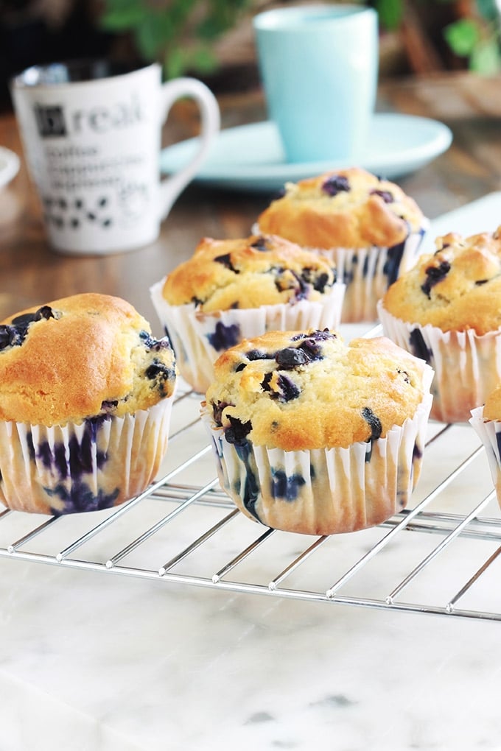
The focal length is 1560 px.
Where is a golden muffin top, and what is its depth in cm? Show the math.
Pixel: (313, 390)
Opposite edges: (206, 395), (423, 384)
Apparent size = √((423 - 206)² + (395 - 384)²) = 217 px
True size ≈ 7.2 cm
Distance = focal length × true size / apparent size = 1560 × 7.2 / 217 = 51.8 cm
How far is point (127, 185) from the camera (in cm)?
82.0
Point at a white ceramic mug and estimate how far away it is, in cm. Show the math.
Pixel: (103, 149)
Opposite edges: (97, 61), (112, 252)
Apparent size = √((112 - 97)² + (252 - 61)²) = 192 px
True size ≈ 10.0 cm
Distance = focal length × true size / apparent size = 1560 × 10.0 / 192 = 81.2 cm
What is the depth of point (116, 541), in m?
0.54
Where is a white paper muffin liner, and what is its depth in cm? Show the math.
Pixel: (323, 478)
Opposite edges: (225, 487), (418, 470)
Apparent size = √((418 - 225)² + (487 - 470)²) = 194 px
True size ≈ 6.5 cm
Distance = focal length × true size / apparent size = 1560 × 6.5 / 194 = 52.3 cm
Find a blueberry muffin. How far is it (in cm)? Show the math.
Pixel: (317, 428)
Opposite edges: (204, 421), (423, 437)
Apparent size = √((423 - 204)² + (437 - 421)²) = 220 px
True size ≈ 7.3 cm
Distance = focal length × true size / apparent size = 1560 × 7.3 / 220 = 51.8 cm
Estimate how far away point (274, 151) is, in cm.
93.9
